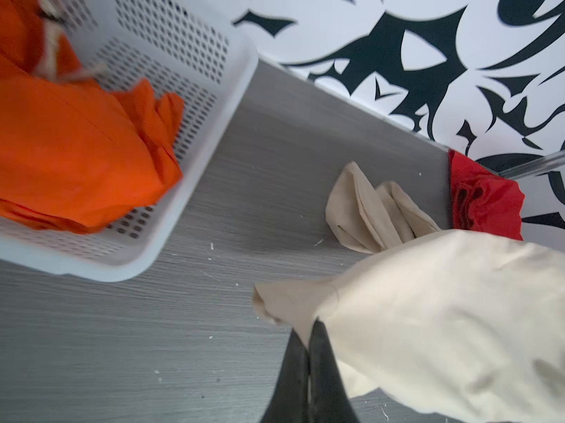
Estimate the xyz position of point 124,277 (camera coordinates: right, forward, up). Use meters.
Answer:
(-0.152, 0.249, -0.059)

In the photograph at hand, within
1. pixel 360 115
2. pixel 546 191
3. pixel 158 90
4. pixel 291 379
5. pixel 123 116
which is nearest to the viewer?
pixel 291 379

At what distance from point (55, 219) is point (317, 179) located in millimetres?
379

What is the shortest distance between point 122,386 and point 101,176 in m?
0.237

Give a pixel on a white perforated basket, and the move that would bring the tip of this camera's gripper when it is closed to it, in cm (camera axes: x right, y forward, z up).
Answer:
(237, 91), offset (-6.9, 23.4, 20.3)

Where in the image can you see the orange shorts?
[51, 147]

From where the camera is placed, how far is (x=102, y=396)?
30.6cm

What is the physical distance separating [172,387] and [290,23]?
1.969 ft

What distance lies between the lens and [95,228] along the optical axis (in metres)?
0.303

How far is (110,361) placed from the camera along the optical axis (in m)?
0.315

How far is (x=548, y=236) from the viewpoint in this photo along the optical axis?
64.1 cm

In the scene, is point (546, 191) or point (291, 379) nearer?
point (291, 379)

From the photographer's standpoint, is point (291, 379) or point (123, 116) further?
point (123, 116)

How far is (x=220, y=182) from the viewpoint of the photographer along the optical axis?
0.406 metres

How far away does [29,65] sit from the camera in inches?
11.90

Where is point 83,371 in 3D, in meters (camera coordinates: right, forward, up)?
(-0.228, 0.306, -0.173)

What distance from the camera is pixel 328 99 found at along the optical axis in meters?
0.539

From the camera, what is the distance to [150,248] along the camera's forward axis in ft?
0.845

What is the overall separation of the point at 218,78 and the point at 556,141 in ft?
3.007

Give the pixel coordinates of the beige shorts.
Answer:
[472, 312]
